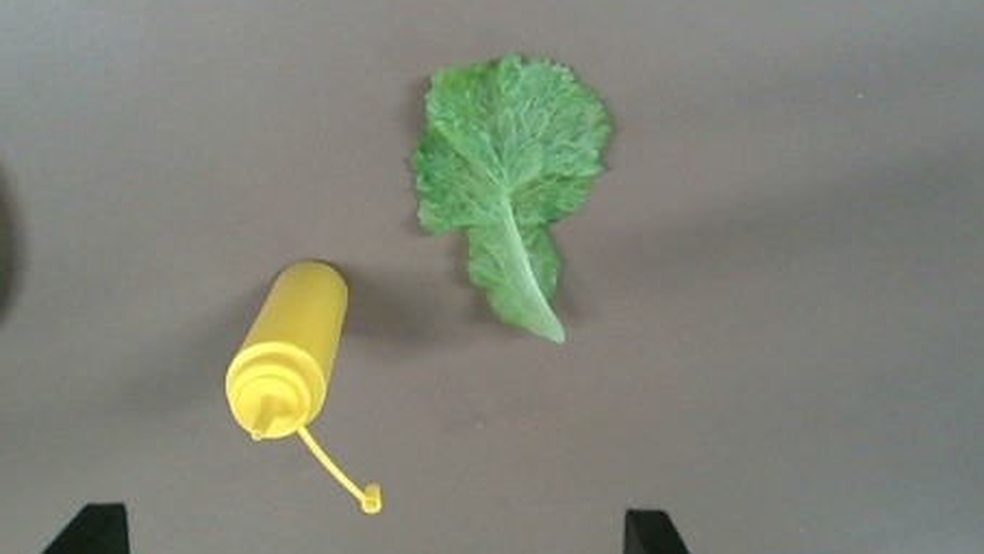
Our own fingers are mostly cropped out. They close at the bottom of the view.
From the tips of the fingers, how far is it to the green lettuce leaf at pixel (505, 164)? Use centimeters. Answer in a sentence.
The green lettuce leaf at pixel (505, 164) lies roughly 34.4 centimeters from the fingertips.
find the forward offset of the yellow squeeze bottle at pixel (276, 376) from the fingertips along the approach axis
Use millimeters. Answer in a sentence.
Projected onto the approach axis, the distance from the fingertips to the yellow squeeze bottle at pixel (276, 376) comes to 220 millimeters.
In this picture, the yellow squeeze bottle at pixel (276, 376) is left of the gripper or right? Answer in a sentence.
In the photo, the yellow squeeze bottle at pixel (276, 376) is found to the left of the gripper.
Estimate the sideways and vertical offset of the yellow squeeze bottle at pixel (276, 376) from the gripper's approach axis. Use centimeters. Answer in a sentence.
The alignment correction needed for the yellow squeeze bottle at pixel (276, 376) in the gripper's own frame is 6.2 centimeters to the left and 3.7 centimeters down.
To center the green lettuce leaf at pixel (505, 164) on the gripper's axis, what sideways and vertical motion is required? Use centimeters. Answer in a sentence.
In the gripper frame, pointing the fingers straight at the green lettuce leaf at pixel (505, 164) calls for a shift of 5.2 centimeters to the right and 5.6 centimeters up.
